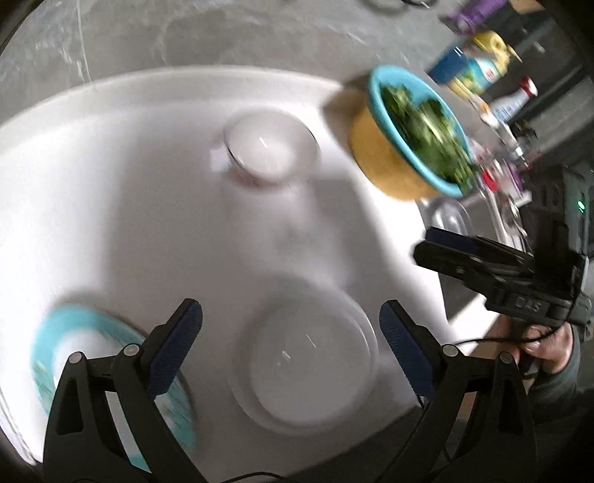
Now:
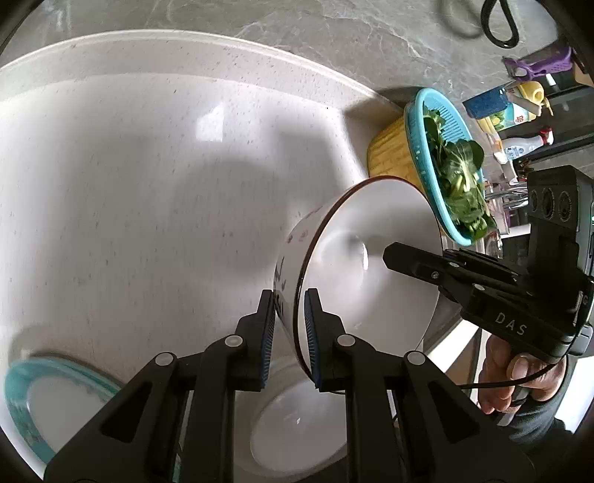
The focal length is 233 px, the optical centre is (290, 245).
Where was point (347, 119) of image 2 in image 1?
[326, 113]
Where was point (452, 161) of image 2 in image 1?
[414, 119]
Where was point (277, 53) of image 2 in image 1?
[250, 69]
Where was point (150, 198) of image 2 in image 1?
[169, 189]
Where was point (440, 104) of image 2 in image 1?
[403, 79]
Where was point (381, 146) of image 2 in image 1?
[358, 129]
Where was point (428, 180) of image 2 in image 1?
[393, 138]
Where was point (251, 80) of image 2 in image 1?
[236, 96]
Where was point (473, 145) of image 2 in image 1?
[433, 101]
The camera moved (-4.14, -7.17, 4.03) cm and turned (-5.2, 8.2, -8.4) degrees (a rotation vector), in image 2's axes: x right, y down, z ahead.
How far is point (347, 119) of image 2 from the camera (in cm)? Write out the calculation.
Same point in image 1: (326, 113)
Lens distortion: too large to triangulate
Depth by eye ≈ 33.5 cm
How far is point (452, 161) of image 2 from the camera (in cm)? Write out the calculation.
Same point in image 1: (414, 119)
Lens distortion: too large to triangulate
Depth by eye ≈ 23.1 cm
